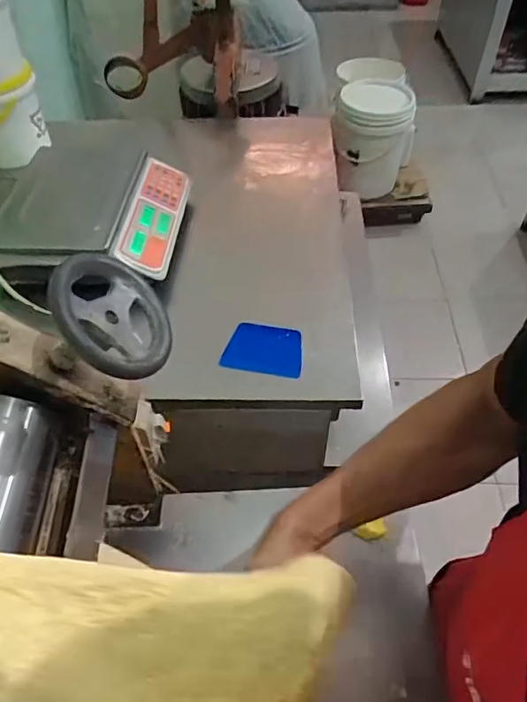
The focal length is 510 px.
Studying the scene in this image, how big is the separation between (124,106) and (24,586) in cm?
149.9

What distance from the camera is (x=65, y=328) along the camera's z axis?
1.359 feet

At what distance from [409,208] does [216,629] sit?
2.230m

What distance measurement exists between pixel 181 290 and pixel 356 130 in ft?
2.989

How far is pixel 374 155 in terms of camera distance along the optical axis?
2.103 meters

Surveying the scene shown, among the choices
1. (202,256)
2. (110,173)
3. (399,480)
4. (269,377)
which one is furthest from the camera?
(202,256)

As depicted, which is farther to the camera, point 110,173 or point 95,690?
point 110,173

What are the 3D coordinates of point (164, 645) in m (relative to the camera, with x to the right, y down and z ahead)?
(-0.073, 0.219, 0.380)

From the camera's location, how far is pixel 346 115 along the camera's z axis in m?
1.972

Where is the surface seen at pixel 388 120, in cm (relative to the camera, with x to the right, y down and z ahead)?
(50.9, -93.7, 207.8)

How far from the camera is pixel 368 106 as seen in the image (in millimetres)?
2047

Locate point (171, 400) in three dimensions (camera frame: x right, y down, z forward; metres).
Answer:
(-0.143, 0.078, 0.797)

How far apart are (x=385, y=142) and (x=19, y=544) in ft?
6.780

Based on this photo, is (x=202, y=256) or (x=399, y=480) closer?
(x=399, y=480)

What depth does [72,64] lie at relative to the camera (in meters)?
1.875

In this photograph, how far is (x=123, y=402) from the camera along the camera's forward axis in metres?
0.555

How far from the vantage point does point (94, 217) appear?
1120 mm

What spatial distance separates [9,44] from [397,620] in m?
1.275

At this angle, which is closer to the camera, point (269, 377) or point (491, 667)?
point (491, 667)

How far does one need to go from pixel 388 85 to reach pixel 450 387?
2149mm

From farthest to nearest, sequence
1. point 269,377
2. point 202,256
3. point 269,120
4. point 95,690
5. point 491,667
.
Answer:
point 202,256
point 269,120
point 269,377
point 95,690
point 491,667

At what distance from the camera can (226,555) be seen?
2.346 feet

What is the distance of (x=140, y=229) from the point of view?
98.6cm
